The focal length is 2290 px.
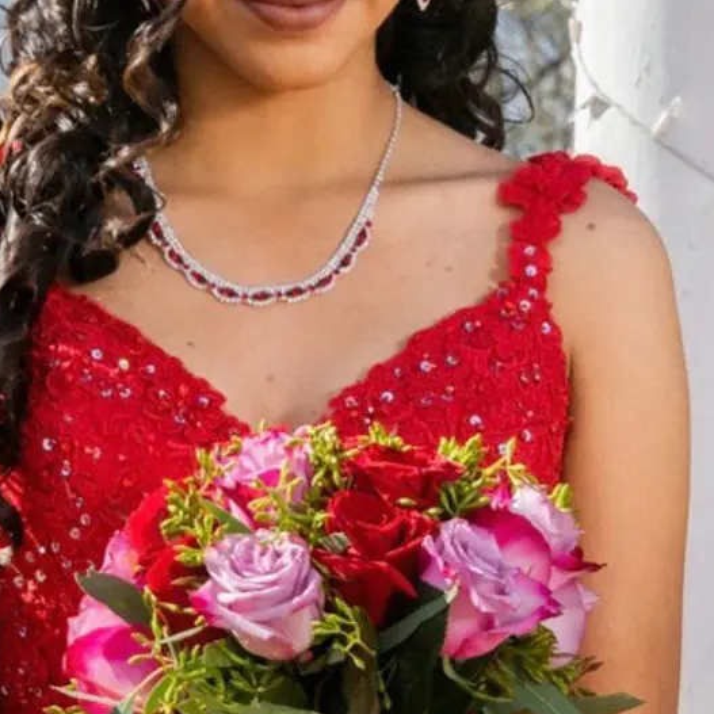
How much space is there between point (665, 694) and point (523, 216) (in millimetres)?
658

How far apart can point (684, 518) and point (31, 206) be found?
95 cm

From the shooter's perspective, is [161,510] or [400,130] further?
[400,130]

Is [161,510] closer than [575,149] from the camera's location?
Yes

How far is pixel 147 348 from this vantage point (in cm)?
293

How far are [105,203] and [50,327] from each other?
0.68 ft

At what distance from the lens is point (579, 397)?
9.98 ft

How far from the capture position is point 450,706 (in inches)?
85.1

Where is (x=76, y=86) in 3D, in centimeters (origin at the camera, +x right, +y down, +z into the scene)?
(-38, -37, 310)

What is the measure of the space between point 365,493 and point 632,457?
0.90 metres

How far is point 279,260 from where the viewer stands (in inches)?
119

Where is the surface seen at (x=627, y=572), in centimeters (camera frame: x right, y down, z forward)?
(34, 27, 293)

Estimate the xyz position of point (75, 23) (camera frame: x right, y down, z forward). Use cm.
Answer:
(-38, -45, 309)

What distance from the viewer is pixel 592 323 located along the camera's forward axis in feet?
9.99

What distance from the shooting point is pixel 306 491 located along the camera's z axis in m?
2.17

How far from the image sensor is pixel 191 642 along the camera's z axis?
213 cm

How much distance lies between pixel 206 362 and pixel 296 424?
0.49 feet

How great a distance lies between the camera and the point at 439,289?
3046mm

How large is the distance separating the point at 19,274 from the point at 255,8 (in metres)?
0.47

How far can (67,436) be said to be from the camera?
2.89 m

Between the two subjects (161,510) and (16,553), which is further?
(16,553)
